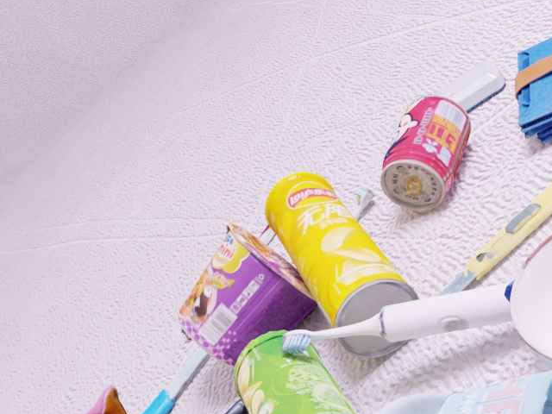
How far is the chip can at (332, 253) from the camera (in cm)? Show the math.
Opposite edges: (284, 177), (398, 349)
True size across the line of sight ≈ 17.6 cm
Size in pixels = √((398 − 284)² + (349 − 177)²) = 206 px
Focal length ≈ 790 px
Depth = focal length × true size ÷ size in pixels = 790 × 17.6 ÷ 206 = 67.5 cm
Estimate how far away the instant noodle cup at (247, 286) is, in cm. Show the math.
Opposite edges: (280, 255), (208, 353)
True size across the line of sight ≈ 11.0 cm
Size in pixels = √((280 − 208)² + (353 − 255)²) = 122 px
Depth = focal length × true size ÷ size in pixels = 790 × 11.0 ÷ 122 = 71.2 cm
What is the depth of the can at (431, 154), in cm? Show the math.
Opposite edges: (448, 99), (404, 208)
True size across the line of sight ≈ 10.8 cm
Size in pixels = √((448 − 404)² + (208 − 99)²) = 118 px
Depth = focal length × true size ÷ size in pixels = 790 × 10.8 ÷ 118 = 72.3 cm
